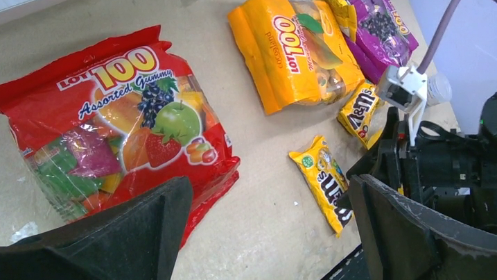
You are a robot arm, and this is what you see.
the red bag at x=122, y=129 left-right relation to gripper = Left.
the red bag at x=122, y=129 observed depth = 20.0 centimetres.
